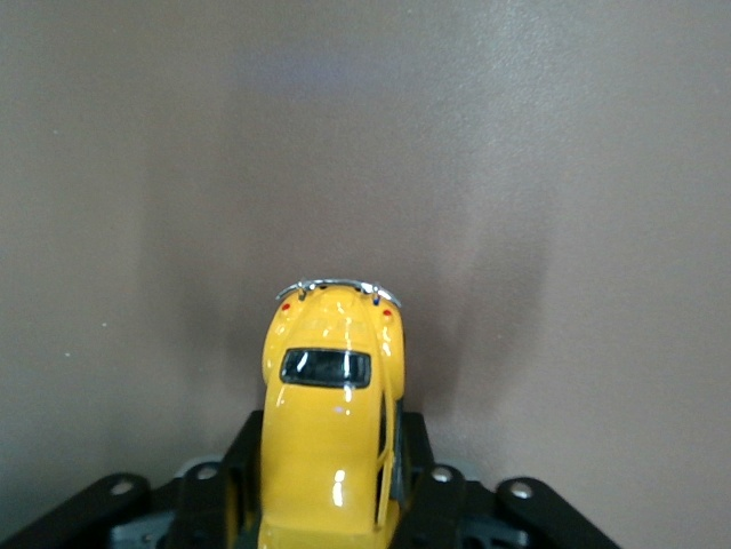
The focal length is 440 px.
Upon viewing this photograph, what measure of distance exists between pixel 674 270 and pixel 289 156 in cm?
13.4

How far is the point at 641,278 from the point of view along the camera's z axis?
0.477 feet

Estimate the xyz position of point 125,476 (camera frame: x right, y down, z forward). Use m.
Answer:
(-0.063, 0.052, 0.113)

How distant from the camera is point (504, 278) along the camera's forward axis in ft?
0.490

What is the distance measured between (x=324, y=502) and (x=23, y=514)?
0.447ft

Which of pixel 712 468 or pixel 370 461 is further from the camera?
pixel 712 468

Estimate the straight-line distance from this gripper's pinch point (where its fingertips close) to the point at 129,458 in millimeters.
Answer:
81

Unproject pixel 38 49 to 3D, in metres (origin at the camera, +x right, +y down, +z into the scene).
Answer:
(-0.118, -0.081, 0.156)

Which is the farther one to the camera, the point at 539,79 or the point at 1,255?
the point at 1,255

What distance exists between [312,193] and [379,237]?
0.028 metres

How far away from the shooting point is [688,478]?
0.150 m

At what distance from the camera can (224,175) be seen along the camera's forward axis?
0.154 metres

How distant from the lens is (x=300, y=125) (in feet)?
0.494

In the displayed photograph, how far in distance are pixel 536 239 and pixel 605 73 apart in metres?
0.057

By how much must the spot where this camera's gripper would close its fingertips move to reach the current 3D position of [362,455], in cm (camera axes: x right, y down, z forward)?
(0.9, -0.9, -3.8)

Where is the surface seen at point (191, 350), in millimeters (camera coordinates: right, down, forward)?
(-65, 27, 161)

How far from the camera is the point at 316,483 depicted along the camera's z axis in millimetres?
124

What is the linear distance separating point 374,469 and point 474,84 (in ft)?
0.409

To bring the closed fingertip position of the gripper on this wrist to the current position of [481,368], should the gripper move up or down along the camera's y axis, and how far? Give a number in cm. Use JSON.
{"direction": "up", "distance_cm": 2.8}

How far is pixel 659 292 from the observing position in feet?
0.477

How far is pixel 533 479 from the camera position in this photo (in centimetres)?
11.0

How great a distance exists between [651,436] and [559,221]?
0.080 m

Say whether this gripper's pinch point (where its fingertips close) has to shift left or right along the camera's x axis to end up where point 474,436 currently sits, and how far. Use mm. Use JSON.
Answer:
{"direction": "right", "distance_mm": 48}

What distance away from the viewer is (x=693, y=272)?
0.472ft
